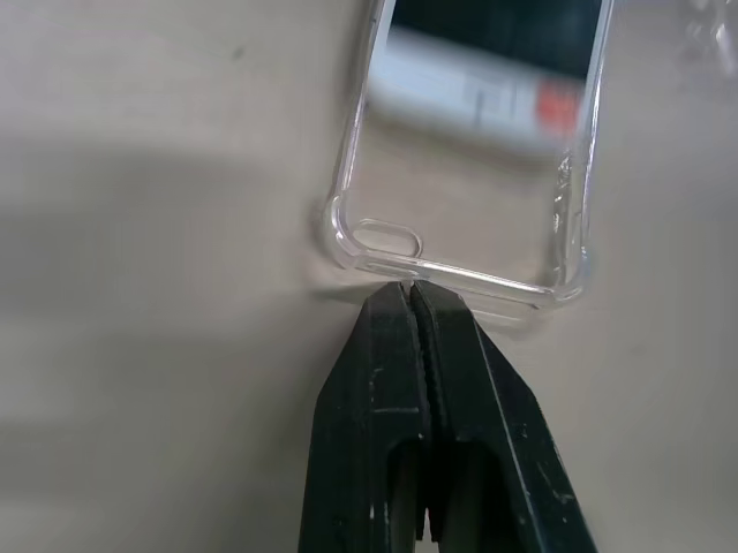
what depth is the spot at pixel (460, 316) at 77 mm
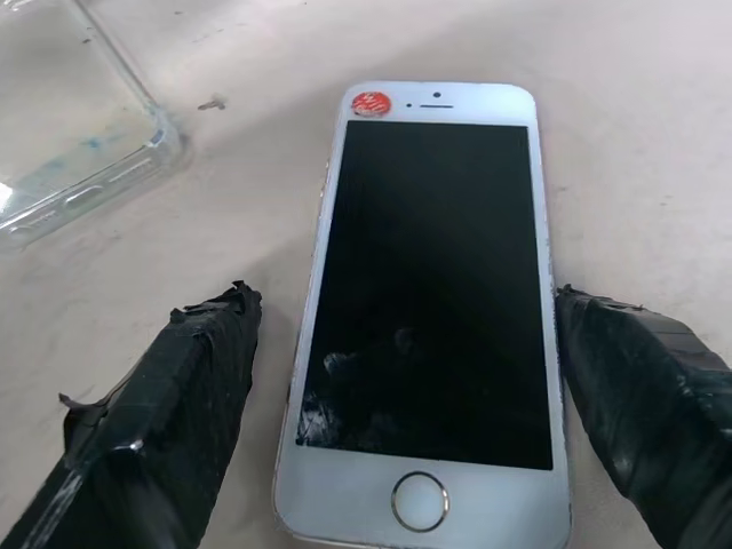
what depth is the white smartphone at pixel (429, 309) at 97 mm
